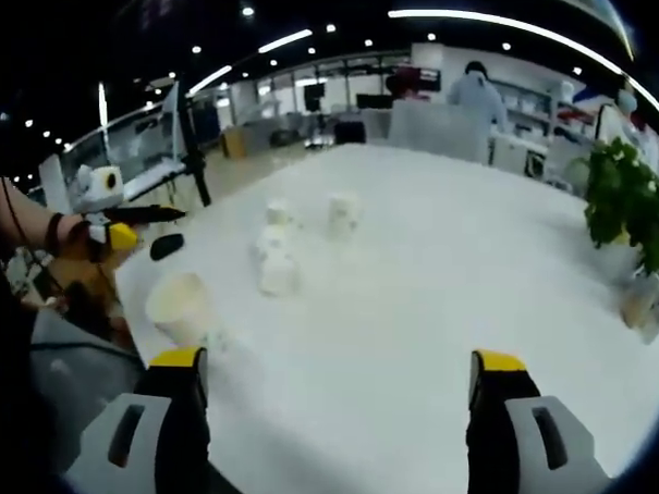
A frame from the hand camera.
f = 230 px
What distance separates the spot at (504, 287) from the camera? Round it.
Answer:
27cm
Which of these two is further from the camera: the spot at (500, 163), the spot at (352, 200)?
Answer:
the spot at (500, 163)
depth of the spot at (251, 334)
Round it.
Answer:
26cm
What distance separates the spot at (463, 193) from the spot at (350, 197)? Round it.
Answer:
40cm
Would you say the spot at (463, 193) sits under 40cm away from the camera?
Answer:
nope
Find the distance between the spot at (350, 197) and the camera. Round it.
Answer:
37cm
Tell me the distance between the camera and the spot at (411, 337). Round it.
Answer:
24cm
